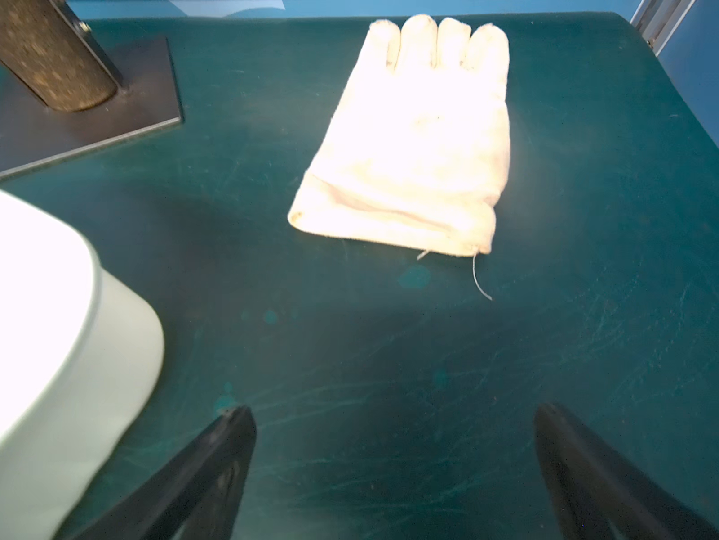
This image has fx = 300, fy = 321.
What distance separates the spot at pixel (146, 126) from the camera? Around 27.1 cm
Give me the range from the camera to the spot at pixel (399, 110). Around 25.1 cm
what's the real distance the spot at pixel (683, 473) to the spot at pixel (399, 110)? Around 27.0 cm
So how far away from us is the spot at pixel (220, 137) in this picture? Around 26.1 cm
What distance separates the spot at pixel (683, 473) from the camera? Around 12.6 cm
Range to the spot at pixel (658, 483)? Around 12.6 cm
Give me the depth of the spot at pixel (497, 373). Around 15.4 cm
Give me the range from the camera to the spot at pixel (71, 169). Around 25.3 cm
